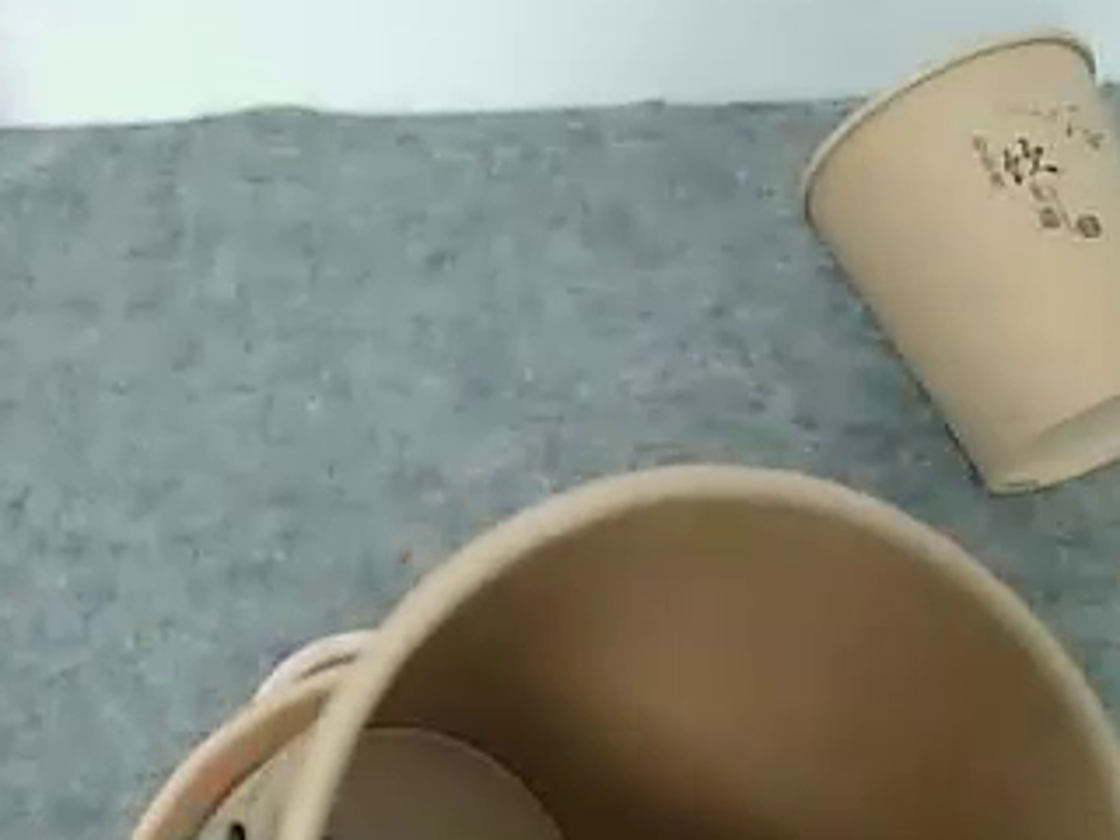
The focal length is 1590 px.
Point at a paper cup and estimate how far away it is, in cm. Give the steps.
Pixel: (967, 197)
Edge pixels: (921, 79), (1111, 461)
Span in the image = √((1111 − 921)² + (461 − 79)²) = 427 px
Real span ≈ 9.9 cm
Distance = focal length × real span / span in the image = 1590 × 9.9 / 427 = 36.9 cm
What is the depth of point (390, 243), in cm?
42.6
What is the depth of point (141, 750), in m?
0.367
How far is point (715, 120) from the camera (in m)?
0.437
